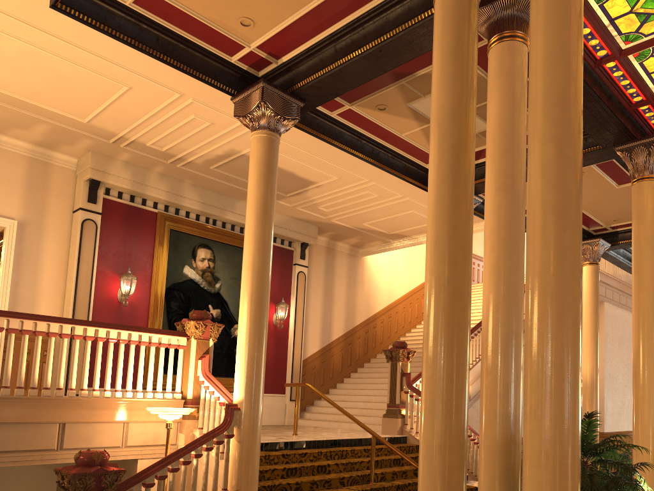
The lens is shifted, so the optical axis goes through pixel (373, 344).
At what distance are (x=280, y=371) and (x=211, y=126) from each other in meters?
5.91

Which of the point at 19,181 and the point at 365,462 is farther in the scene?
the point at 19,181

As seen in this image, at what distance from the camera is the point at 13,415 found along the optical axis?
5830mm

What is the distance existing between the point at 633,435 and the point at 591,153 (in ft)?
13.6

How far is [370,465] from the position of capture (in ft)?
26.8

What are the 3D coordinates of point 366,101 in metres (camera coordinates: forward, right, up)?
(7.55, -0.11, 3.30)

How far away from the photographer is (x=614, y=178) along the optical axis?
32.4 ft

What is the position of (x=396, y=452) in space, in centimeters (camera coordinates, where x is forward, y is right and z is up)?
(788, 38, -153)

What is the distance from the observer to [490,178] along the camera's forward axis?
4821mm

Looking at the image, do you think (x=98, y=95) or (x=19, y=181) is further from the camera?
(x=19, y=181)

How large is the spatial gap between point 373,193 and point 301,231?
256 cm

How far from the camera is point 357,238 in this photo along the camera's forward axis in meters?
14.4

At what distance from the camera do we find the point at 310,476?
25.3 ft

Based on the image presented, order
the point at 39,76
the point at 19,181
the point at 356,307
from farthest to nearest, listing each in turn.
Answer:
the point at 356,307, the point at 19,181, the point at 39,76

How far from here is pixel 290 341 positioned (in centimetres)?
1315

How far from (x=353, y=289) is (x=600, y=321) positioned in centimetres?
900

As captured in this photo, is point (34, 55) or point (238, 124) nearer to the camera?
point (34, 55)

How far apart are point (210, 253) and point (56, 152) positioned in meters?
3.25

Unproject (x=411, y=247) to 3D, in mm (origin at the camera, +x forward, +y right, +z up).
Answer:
(17168, 1222, 2990)

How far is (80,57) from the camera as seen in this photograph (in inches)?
274

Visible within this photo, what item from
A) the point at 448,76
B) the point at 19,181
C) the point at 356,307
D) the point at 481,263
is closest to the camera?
the point at 448,76

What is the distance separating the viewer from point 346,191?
11135 millimetres

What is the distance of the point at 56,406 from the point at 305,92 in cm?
464
